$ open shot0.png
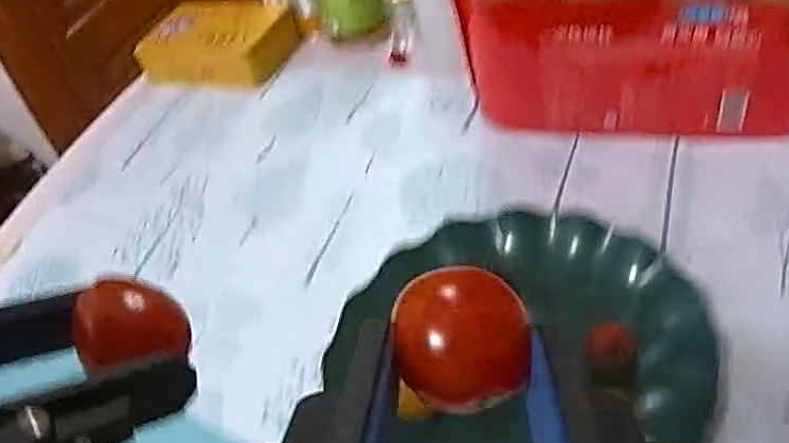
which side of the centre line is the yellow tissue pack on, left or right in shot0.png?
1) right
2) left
2)
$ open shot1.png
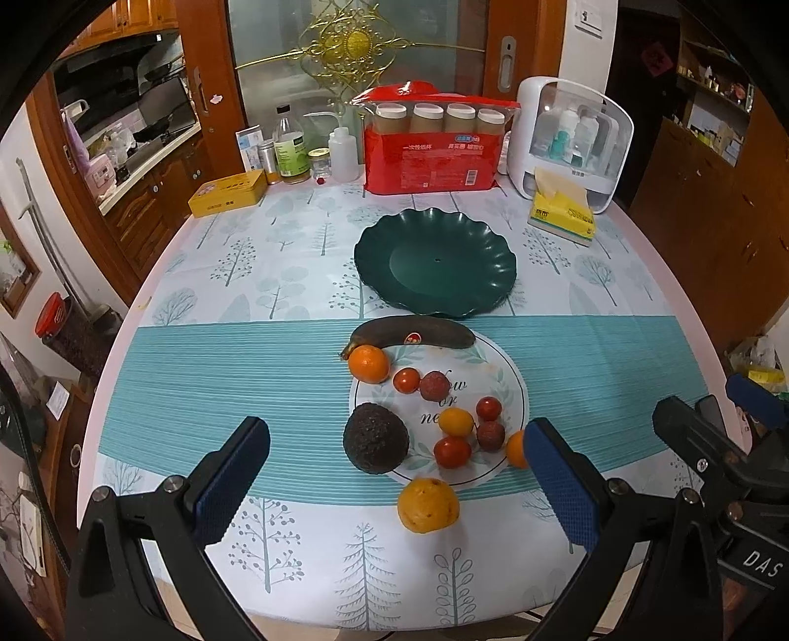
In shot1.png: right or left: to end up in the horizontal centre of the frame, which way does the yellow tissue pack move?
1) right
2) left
2)
